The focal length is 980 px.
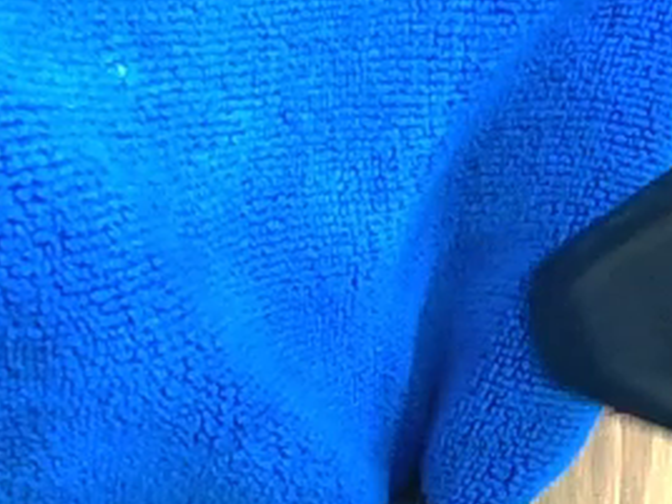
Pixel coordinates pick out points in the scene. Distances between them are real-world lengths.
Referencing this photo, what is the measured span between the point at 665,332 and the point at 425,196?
52mm

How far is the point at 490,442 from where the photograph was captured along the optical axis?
0.423 feet

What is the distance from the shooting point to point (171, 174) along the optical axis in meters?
0.108

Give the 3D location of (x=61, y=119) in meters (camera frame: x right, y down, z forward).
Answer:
(-0.024, -0.011, 0.095)

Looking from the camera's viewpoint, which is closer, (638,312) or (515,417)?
(638,312)

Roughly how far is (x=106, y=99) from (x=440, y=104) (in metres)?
0.045

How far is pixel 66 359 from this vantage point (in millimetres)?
98

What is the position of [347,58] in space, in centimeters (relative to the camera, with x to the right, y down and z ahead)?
(0.2, -2.3, 12.2)

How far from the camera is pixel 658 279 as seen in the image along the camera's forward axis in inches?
3.47

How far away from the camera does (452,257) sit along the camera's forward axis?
139 mm

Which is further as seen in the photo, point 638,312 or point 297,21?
point 297,21

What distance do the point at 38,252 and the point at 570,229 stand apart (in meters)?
0.067

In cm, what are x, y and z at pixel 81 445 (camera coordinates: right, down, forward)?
(-2.5, 2.0, 10.2)

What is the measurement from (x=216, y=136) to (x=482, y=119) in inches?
1.51

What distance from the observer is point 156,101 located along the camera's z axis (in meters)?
0.108

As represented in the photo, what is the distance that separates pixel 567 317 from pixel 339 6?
1.86 inches

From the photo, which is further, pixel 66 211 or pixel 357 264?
pixel 357 264

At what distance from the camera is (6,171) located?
0.090m

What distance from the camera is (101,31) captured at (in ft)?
0.340

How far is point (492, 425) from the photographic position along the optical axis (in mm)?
129

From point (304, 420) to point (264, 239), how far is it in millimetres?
22
